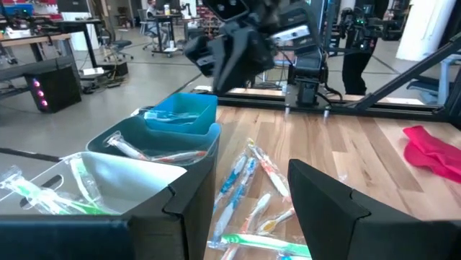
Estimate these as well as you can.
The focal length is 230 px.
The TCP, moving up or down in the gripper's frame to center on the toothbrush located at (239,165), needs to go 15.6 centimetres down.
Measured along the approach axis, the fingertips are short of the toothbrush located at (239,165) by 29.9 centimetres.
